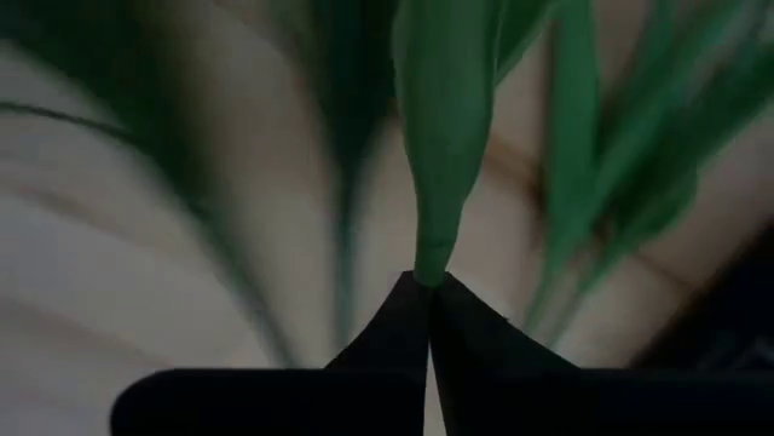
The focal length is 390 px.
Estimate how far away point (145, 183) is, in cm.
13.8
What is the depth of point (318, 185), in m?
0.142
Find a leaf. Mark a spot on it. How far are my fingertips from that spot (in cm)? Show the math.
Where the fingertips would meet: at (428, 286), depth ~ 10.9 cm
Leaf: at (576, 74), depth ~ 13.2 cm
Forward = object depth - fingertip depth = 13.2 - 10.9 = 2.3 cm
Right of the fingertips ~ 5.2 cm
Down from the fingertips ~ -6.7 cm
Straight-line distance = sqrt(forward**2 + right**2 + down**2) = sqrt(2.3**2 + 5.2**2 + (-6.7)**2) = 8.8 cm
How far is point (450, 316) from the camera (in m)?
0.077
